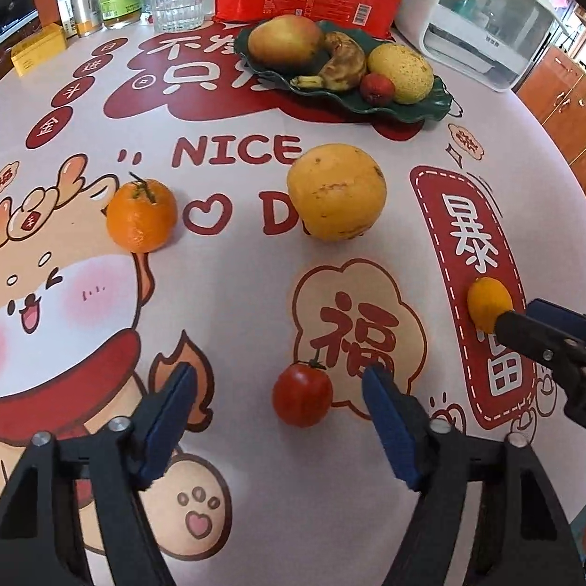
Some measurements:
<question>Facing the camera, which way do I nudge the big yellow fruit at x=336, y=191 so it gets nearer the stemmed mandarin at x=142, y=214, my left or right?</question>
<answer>right</answer>
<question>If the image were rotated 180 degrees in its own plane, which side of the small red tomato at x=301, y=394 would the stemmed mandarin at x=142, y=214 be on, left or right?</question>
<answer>right</answer>
